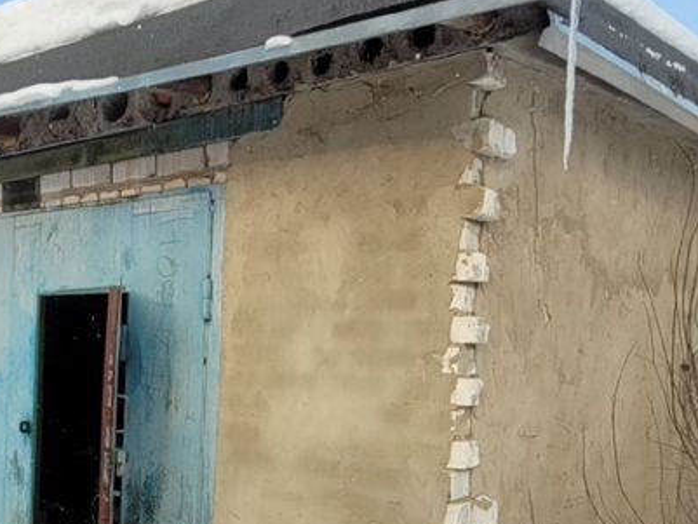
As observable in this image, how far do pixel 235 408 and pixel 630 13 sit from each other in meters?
1.93

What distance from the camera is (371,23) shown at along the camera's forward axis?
107 inches

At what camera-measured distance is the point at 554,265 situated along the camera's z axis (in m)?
3.73

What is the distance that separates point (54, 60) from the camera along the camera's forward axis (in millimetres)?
3670

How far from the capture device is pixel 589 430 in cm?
408

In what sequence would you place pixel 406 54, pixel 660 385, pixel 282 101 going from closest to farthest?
pixel 406 54 → pixel 282 101 → pixel 660 385

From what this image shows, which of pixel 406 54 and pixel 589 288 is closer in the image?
pixel 406 54

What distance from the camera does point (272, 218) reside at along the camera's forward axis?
353cm

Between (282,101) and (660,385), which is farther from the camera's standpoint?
(660,385)

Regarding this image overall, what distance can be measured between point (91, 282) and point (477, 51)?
1920 mm

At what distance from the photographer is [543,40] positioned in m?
2.89

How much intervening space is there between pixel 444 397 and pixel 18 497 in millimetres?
2290

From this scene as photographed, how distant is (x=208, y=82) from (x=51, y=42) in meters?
0.89

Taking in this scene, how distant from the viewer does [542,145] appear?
11.8 feet

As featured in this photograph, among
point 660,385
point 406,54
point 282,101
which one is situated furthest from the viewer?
point 660,385

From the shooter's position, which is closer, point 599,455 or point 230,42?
point 230,42

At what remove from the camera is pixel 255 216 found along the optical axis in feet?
11.7

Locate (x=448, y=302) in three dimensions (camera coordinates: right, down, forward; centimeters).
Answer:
(30, 14, 315)

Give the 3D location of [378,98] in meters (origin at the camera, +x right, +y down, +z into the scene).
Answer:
(0.07, -0.58, 3.36)

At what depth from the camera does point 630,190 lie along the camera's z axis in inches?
173

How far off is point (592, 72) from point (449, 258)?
750mm

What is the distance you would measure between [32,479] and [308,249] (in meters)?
1.88

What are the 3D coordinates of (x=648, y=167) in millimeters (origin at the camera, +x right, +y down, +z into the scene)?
(1256, -397, 4562)
